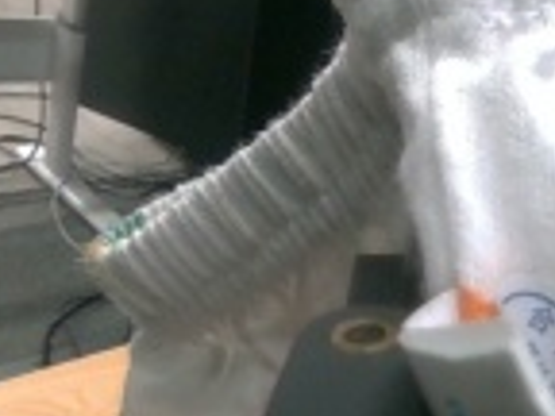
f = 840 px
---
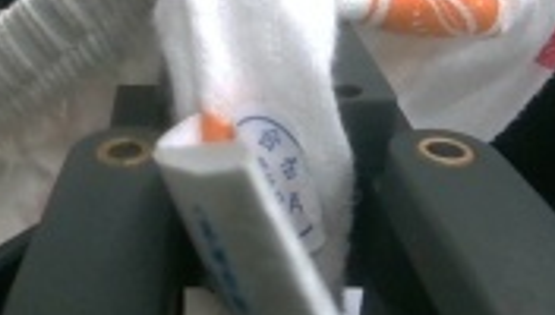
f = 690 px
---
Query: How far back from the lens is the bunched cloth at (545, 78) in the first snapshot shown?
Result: 0.090 meters
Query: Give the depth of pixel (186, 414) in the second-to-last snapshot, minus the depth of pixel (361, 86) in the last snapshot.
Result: 0.047 meters
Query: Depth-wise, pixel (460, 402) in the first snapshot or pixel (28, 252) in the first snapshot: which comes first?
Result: Pixel (460, 402) in the first snapshot
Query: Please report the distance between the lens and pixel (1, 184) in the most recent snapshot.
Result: 0.129 meters
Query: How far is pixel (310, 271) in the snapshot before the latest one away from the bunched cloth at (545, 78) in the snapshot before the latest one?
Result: 0.048 meters
